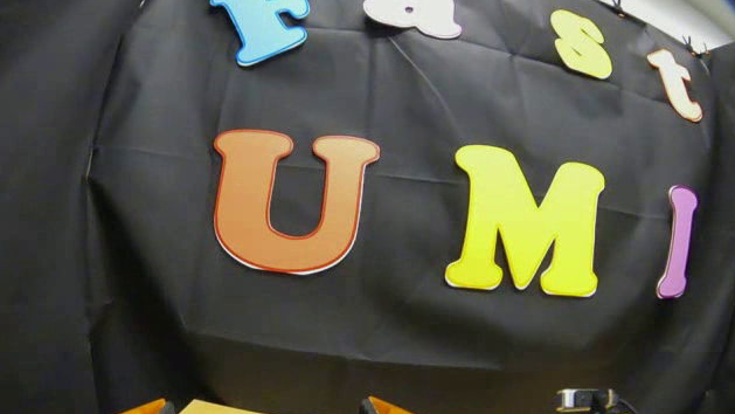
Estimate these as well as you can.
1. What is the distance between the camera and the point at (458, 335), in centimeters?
It's about 63.8 centimeters away.
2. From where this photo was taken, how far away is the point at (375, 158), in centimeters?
Its depth is about 70.2 centimeters.
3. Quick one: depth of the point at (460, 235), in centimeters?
67.4 centimeters from the camera.
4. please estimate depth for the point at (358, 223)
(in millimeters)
Estimated at 674 millimeters.
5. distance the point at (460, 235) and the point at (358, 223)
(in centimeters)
Looks like 19.2 centimeters.
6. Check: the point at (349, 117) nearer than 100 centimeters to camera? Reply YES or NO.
YES
